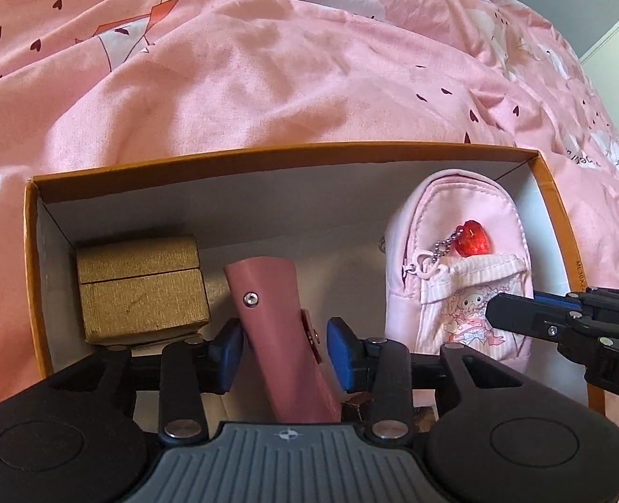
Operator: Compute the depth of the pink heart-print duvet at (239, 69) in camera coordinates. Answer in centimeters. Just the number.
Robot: 23.3
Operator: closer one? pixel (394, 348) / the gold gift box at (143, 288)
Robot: pixel (394, 348)
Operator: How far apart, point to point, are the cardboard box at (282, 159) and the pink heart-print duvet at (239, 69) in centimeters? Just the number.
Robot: 14.9
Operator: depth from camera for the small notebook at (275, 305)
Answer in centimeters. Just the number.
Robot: 14.3
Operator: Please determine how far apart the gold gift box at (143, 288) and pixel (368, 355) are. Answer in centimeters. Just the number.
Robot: 9.9
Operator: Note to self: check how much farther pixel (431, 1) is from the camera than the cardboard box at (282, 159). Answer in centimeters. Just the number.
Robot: 24.0
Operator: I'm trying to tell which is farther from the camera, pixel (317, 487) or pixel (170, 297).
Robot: pixel (170, 297)
